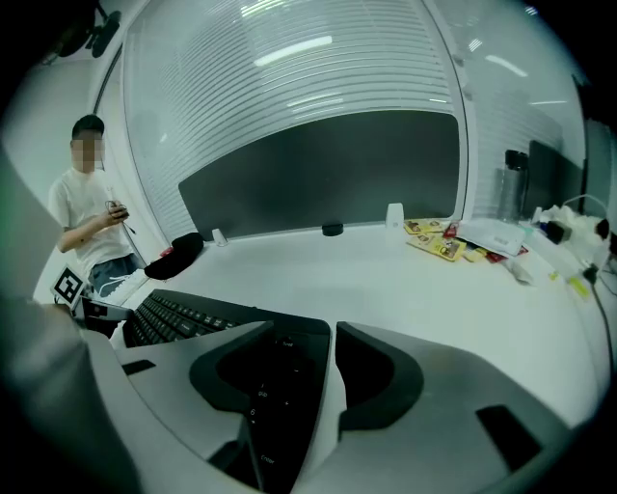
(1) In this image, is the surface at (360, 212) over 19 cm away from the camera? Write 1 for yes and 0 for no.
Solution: 1
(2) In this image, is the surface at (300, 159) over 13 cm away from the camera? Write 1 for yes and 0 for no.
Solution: 1
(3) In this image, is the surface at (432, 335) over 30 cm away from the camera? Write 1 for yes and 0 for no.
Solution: 0
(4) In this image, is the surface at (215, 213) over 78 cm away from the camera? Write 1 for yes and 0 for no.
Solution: 0
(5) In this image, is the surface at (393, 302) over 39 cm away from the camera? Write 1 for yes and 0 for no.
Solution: 0
